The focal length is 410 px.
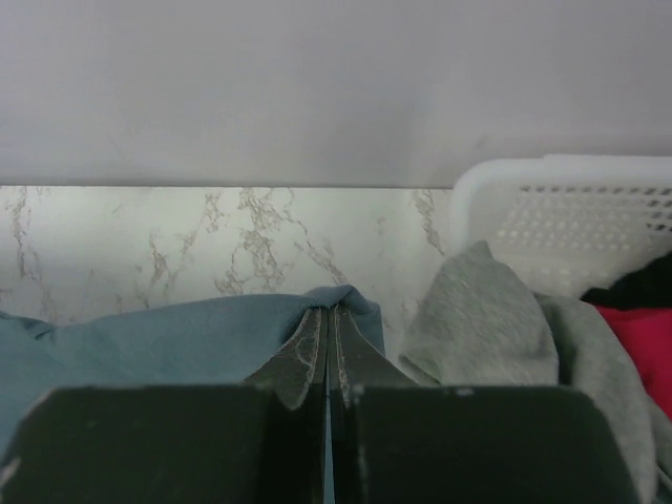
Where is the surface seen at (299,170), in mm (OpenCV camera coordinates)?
(-32, -76, 378)

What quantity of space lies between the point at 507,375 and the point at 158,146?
0.323 metres

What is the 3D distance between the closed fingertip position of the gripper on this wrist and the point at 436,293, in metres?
0.100

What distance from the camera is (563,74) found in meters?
0.239

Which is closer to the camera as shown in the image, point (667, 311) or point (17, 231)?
point (667, 311)

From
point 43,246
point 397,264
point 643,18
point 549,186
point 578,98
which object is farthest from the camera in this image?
point 43,246

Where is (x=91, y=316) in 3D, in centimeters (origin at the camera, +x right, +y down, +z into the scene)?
(-23.3, 6.1, 39.1)

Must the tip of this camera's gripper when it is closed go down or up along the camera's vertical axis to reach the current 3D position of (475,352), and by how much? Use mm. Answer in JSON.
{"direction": "down", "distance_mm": 31}

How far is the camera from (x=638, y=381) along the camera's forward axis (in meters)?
0.230

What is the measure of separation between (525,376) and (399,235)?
18.7 cm

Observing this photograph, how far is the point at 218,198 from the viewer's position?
412mm

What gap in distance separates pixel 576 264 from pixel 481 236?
0.107 meters

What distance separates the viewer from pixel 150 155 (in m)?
0.371

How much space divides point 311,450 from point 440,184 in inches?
13.98

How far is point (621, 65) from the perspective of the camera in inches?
9.06

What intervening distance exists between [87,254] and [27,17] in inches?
9.40

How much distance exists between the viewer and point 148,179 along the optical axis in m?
0.418

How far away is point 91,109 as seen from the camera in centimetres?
30.9

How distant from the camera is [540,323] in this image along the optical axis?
23.8 cm

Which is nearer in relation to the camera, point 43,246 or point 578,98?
point 578,98

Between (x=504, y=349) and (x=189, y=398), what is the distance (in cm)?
21.3

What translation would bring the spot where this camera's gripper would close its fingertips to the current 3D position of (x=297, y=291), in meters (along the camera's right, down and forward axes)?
(-0.031, 0.014, 0.227)

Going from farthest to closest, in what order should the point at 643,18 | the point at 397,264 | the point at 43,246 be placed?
1. the point at 43,246
2. the point at 397,264
3. the point at 643,18

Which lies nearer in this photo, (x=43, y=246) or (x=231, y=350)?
(x=231, y=350)

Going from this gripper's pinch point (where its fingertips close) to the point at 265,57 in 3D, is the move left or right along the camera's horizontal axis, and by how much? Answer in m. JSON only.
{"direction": "left", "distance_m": 0.039}

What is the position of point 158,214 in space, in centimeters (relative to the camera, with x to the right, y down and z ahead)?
(-17.8, -3.9, 41.5)

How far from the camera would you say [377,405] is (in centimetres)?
3.3
